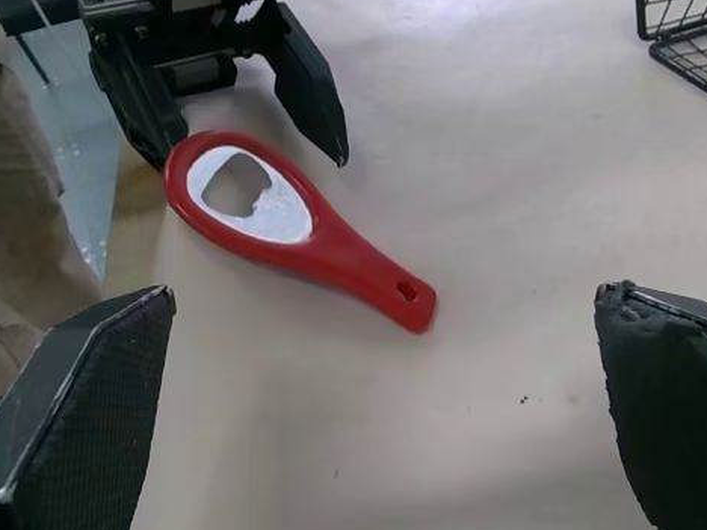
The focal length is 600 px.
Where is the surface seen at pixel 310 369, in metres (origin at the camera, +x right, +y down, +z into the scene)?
(-0.013, 0.031, 0.175)

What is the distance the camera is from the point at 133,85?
8.35 inches

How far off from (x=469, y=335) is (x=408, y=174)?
79 millimetres

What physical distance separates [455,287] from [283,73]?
0.121 metres

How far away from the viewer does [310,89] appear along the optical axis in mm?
230

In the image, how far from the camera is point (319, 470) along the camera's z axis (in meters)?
0.151

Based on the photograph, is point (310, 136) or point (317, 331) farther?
point (310, 136)

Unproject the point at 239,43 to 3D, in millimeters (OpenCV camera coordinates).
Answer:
(-50, -97, 254)

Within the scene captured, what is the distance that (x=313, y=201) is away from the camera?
0.195 meters

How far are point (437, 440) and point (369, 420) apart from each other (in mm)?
18

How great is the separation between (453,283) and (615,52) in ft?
0.546

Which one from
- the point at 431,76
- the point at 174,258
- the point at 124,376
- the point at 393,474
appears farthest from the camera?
the point at 431,76

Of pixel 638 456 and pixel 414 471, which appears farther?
pixel 414 471

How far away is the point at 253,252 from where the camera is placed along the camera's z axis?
180 mm

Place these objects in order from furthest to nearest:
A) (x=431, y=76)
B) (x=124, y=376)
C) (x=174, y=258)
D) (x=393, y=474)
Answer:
1. (x=431, y=76)
2. (x=174, y=258)
3. (x=393, y=474)
4. (x=124, y=376)

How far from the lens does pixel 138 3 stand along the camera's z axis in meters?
0.214

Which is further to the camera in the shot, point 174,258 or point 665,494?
point 174,258

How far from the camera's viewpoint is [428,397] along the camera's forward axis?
16.4 cm

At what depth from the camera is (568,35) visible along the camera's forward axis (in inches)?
11.68

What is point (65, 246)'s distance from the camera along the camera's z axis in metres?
0.861

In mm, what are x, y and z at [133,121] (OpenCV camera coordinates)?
(-82, -53, 216)
